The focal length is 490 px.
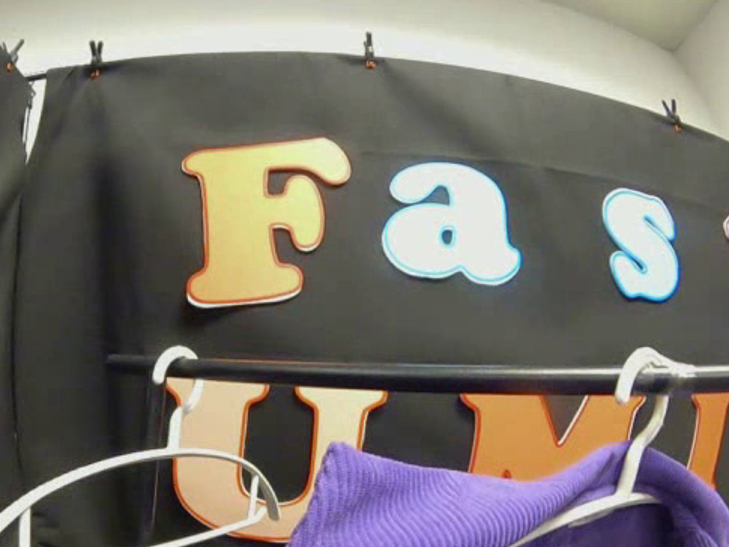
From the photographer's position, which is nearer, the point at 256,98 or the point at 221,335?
the point at 221,335

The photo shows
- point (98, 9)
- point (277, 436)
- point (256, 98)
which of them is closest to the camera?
point (277, 436)

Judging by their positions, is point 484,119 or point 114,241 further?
point 484,119

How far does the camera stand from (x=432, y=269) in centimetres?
74.0

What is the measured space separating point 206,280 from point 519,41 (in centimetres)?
110.1

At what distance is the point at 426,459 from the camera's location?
67.5 cm

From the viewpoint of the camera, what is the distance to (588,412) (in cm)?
70.2

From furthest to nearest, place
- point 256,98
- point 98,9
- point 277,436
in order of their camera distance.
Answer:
point 98,9
point 256,98
point 277,436

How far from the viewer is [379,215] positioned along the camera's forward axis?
29.83 inches

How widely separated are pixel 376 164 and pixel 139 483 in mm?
714

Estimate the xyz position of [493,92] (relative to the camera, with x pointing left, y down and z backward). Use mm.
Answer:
(-286, -407, -888)

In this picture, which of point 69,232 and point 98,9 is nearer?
point 69,232

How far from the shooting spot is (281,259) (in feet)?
2.330

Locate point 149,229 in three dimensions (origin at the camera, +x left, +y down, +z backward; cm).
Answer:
(33.4, -8.7, -70.4)

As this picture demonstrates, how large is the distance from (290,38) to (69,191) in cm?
58.0

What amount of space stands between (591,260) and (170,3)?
4.528 feet

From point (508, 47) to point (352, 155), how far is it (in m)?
0.710

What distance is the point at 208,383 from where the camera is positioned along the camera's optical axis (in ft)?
2.098

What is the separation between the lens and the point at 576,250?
786 mm

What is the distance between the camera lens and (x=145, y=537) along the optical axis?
1.973 feet

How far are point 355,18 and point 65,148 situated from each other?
926 mm

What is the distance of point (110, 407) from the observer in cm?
66.9

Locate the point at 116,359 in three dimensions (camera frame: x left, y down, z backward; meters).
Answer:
(0.206, 0.082, -0.358)
